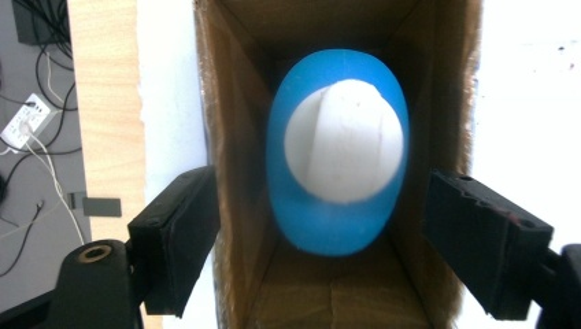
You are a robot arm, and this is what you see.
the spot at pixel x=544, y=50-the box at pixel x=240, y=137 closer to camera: the box at pixel x=240, y=137
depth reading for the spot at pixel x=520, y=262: 6.3 cm
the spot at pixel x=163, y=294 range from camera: 6.9 cm
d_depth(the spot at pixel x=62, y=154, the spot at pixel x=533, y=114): 80.9 cm
